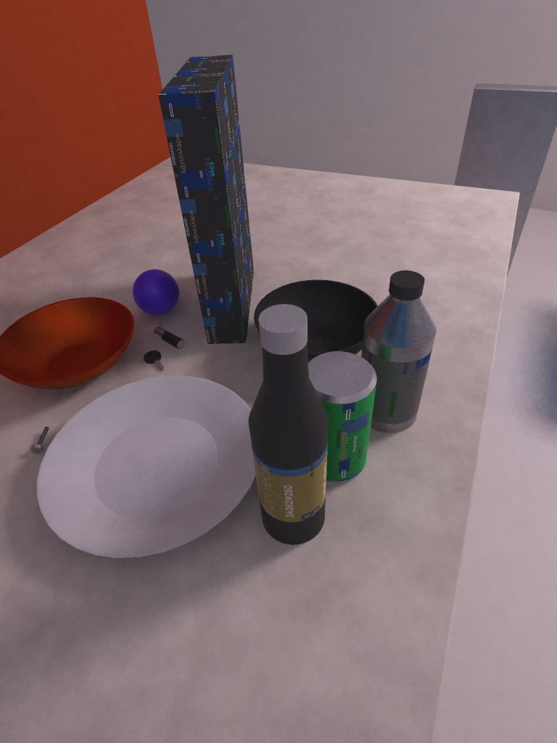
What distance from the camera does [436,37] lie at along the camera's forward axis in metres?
2.502

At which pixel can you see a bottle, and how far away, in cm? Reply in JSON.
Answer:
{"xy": [289, 431], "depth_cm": 32.0}

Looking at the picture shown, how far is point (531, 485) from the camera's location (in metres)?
1.395

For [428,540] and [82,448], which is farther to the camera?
[82,448]

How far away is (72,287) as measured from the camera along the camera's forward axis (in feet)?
2.506

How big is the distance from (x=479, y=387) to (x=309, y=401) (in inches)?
12.59

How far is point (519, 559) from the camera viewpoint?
1.235 m

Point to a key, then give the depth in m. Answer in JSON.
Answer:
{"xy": [154, 358], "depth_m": 0.614}

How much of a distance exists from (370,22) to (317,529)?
3085 millimetres

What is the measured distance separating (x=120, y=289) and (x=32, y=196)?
0.320 metres

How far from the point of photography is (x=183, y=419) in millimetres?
533

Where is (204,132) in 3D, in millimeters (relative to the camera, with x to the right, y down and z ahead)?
(-73, -234, 454)

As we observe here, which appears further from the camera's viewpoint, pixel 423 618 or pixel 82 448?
pixel 82 448

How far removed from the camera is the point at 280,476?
34.8 centimetres

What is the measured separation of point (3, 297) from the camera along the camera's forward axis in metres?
0.751

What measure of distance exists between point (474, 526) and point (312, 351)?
3.225ft

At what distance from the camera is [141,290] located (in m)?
0.648

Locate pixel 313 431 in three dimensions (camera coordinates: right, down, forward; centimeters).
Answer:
(2.5, 4.2, 32.7)

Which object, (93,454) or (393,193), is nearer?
(93,454)
